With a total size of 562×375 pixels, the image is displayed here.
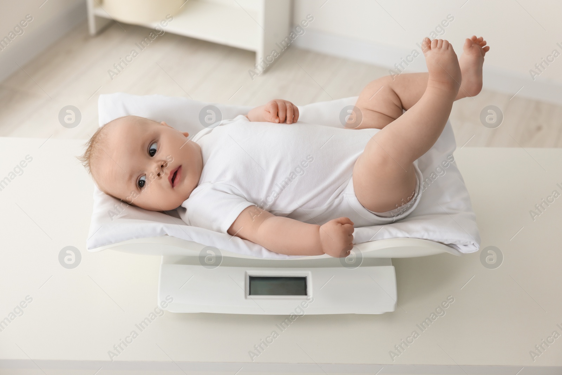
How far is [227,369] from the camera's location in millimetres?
801

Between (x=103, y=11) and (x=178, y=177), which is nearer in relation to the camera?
(x=178, y=177)

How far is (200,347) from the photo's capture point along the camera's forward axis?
0.81m

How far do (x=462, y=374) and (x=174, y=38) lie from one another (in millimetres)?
2044

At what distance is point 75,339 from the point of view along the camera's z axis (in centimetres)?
81

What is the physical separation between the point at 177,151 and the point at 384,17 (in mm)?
1424

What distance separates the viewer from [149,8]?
218 centimetres

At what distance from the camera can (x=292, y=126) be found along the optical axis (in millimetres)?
1050

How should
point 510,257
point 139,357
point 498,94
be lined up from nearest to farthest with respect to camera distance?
1. point 139,357
2. point 510,257
3. point 498,94

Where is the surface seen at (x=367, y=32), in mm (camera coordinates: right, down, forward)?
(386, -690, 2178)

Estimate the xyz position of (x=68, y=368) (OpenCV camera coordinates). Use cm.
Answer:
(-35, 30, 80)

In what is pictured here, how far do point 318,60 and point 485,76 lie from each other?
73 centimetres

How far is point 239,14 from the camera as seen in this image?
2297mm

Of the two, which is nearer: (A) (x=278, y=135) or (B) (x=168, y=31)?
(A) (x=278, y=135)

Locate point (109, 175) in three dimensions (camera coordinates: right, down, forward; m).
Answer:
(-0.35, -0.02, 0.98)

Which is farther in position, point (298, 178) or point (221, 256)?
point (298, 178)

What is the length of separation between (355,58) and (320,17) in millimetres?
246

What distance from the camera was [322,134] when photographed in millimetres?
1037

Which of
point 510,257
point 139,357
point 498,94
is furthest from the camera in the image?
point 498,94

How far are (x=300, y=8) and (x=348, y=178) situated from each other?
1457 millimetres

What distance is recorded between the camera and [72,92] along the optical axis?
6.73ft

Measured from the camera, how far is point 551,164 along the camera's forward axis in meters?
1.11

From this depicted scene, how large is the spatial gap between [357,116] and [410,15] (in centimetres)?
115
